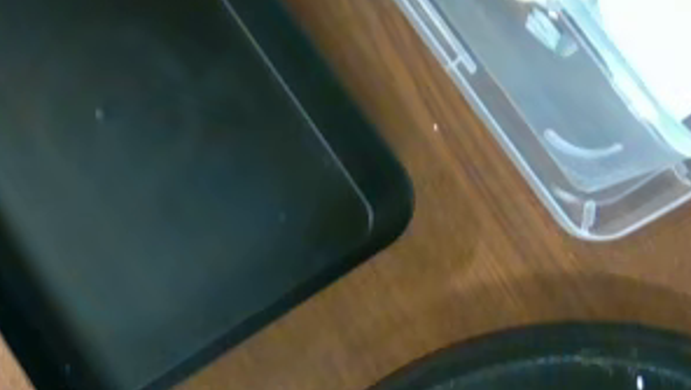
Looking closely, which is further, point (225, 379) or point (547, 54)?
point (547, 54)

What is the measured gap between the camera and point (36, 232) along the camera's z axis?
1.152 ft

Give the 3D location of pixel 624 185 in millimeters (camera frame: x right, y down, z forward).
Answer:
(136, -3, 404)

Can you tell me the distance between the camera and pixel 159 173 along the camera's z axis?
370 millimetres

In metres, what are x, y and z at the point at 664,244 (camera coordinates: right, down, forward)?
(0.158, 0.026, 0.408)

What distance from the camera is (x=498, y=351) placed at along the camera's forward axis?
1.205ft

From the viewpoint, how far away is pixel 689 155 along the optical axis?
31.1 centimetres

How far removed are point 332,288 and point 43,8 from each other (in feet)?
0.671

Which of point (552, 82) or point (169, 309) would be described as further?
point (552, 82)

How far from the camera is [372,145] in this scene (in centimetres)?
38.8

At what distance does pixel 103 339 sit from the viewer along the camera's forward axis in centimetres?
34.3

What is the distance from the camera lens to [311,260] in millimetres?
371

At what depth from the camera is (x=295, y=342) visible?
14.29 inches

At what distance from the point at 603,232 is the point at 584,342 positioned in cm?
5.7

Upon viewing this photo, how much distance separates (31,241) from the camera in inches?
13.76

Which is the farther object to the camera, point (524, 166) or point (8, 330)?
point (524, 166)

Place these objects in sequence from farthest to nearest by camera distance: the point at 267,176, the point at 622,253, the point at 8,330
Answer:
the point at 622,253, the point at 267,176, the point at 8,330

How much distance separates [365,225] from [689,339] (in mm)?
163

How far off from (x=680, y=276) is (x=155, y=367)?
265mm

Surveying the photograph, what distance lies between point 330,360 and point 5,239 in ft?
0.551

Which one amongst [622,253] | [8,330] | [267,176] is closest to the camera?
[8,330]

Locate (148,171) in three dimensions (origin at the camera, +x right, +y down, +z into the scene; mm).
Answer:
(-98, -12, 369)

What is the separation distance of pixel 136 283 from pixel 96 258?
0.023m
